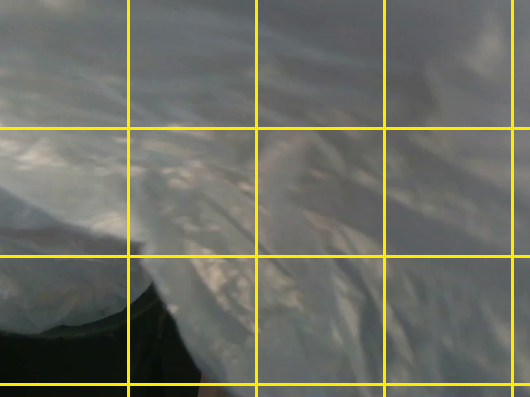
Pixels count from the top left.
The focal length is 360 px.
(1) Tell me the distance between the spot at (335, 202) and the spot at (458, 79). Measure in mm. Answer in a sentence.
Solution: The distance is about 102 mm.
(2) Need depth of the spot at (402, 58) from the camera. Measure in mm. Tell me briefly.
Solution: Approximately 186 mm.
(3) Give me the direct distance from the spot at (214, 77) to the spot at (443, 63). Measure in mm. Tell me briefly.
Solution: About 123 mm, straight-line.
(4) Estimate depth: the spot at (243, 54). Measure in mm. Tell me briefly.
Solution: About 183 mm from the camera.
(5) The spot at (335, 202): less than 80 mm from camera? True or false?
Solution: false
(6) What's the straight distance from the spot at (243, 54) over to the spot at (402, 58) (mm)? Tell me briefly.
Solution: Roughly 84 mm.
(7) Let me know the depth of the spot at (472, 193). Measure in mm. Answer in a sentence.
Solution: That's 176 mm.
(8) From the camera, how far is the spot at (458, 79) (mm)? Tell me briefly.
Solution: Around 188 mm.
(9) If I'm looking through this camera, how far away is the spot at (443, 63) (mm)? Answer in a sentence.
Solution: The depth is 188 mm.
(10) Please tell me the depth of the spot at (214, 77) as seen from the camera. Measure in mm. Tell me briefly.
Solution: Estimated at 181 mm.
